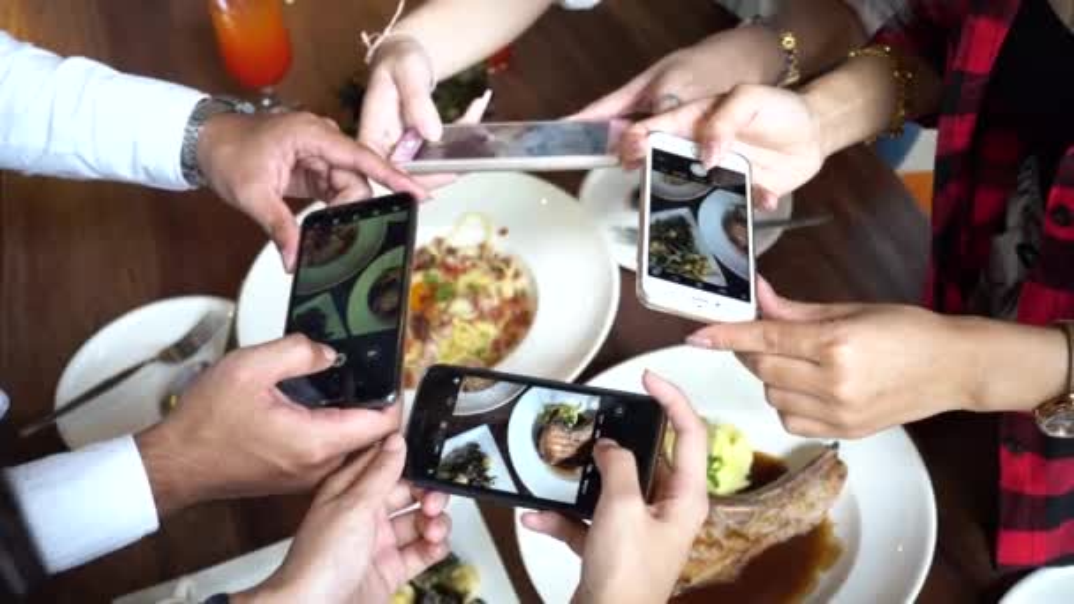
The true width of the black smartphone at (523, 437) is 7.3cm.
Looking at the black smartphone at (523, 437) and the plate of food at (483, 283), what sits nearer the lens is the black smartphone.
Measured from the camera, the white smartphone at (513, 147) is 76.4cm away.
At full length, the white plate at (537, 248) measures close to 26.1cm.
